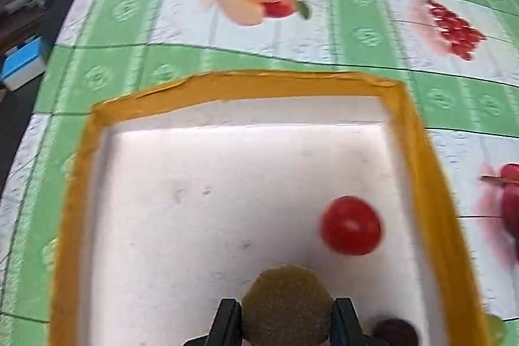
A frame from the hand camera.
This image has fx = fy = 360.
Prompt: How wide does the hand have to open to take the red tomato seen at (352, 230)? Reply in plain English.
Response: It measures about 3.1 centimetres.

Prompt: Which of these is closer to the viewer: the tan fruit seen at (235, 6) or the red tomato seen at (352, 230)? Reply in plain English.
Response: The red tomato is closest.

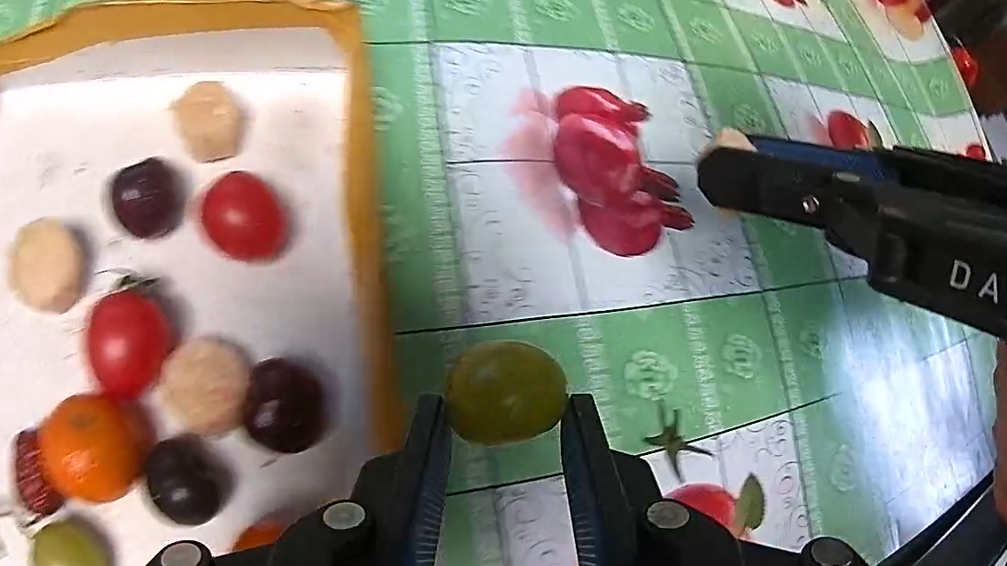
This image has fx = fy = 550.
Prompt: How wide does the hand have to open to take the green grape seen at (503, 386)? Reply in plain English.
Response: It measures about 2.6 centimetres.

Prompt: Which of these is closer to the viewer: the beige round fruit seen at (43, 259) or the green grape seen at (503, 386)? Reply in plain English.
Response: The green grape is closest.

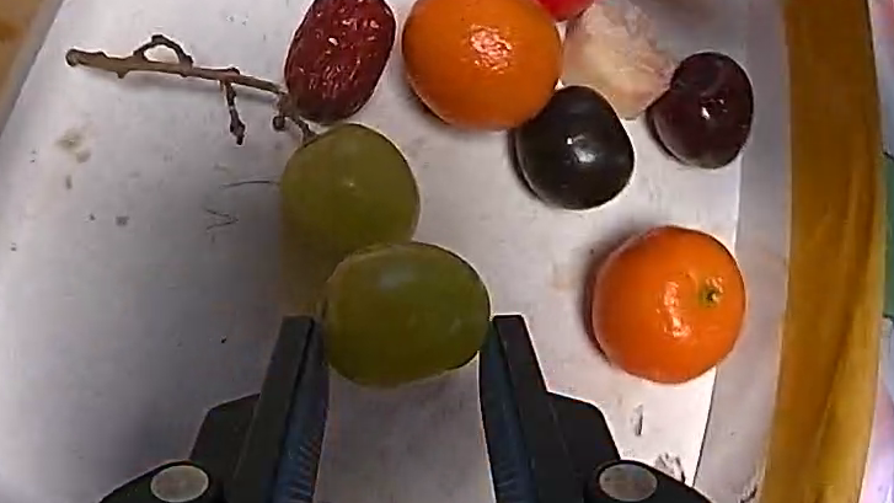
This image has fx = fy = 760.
Prompt: Which of these is closer to the viewer: the green grape seen at (407, 311) or the orange seen at (482, 51)? Reply in plain English.
Response: The green grape is closest.

